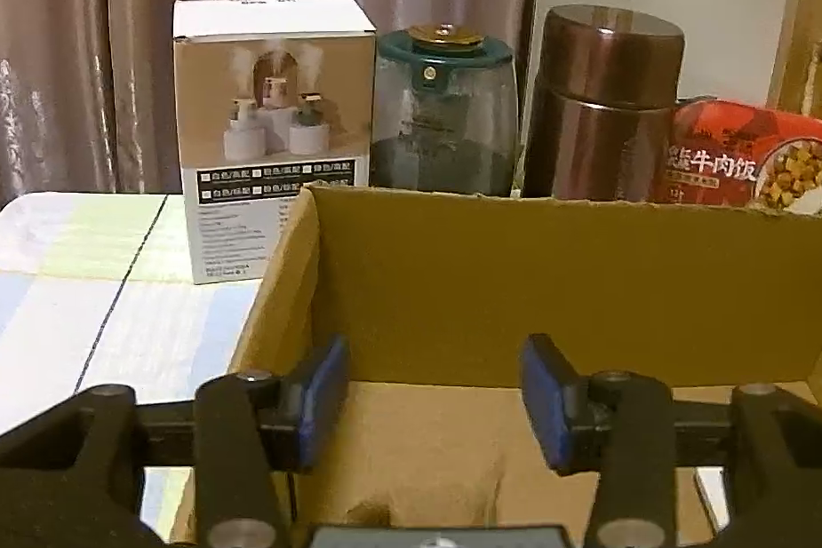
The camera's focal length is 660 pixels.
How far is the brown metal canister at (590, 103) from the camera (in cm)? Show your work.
Physical size ≈ 10.9 cm
Endpoints: (531, 95), (671, 115)
Size in the image = √((671 - 531)² + (115 - 95)²) = 141 px
Depth = focal length · physical size / size in the image = 660 · 10.9 / 141 = 51.0 cm
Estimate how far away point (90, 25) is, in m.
1.203
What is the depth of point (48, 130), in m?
1.303
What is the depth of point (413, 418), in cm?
35.7
